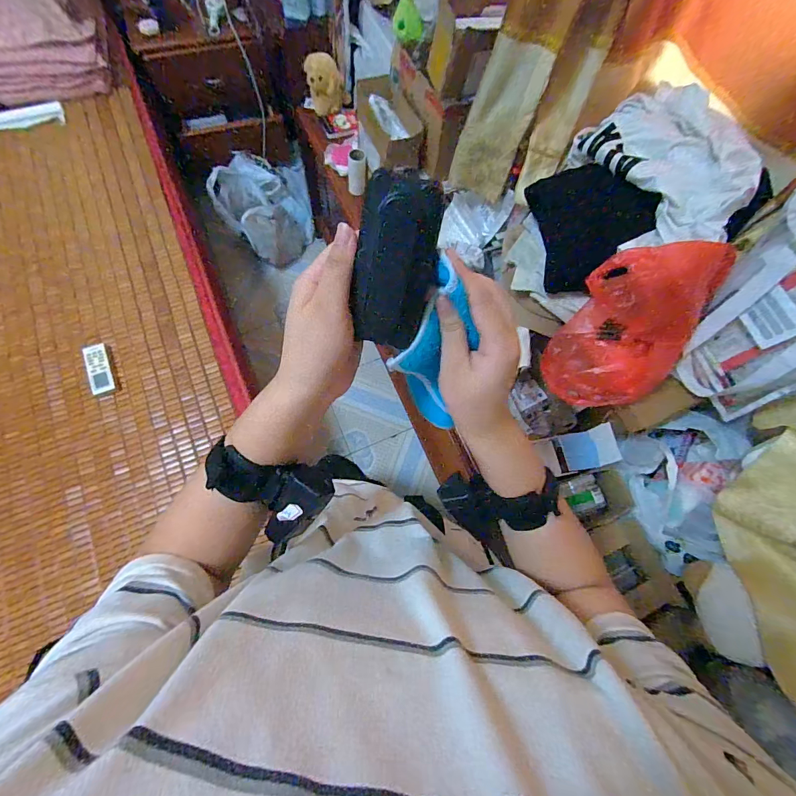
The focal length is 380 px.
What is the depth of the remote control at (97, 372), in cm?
86.6
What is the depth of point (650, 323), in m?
0.572
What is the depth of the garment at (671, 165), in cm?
58.3
